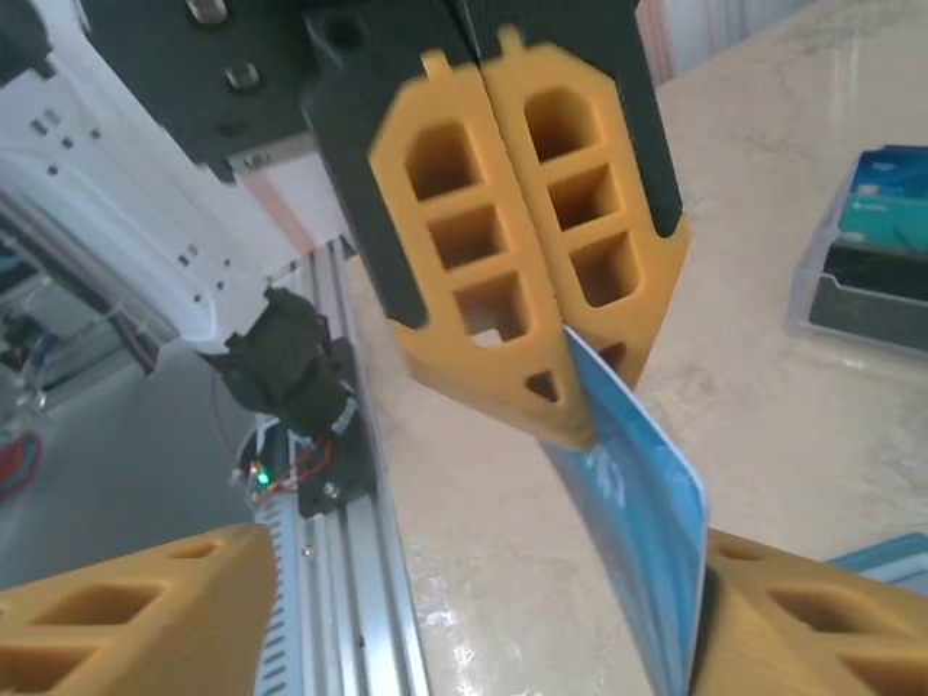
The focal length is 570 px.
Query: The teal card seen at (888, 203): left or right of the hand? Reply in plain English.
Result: The teal card seen at (888, 203) lies to the gripper's right.
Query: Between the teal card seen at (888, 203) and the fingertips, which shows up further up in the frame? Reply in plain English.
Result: The teal card seen at (888, 203) is further up in the frame.
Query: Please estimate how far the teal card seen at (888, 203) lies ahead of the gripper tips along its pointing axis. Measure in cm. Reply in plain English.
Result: Looking down the gripper's axis, the fingertips are behind the teal card seen at (888, 203) by 30.7 cm.
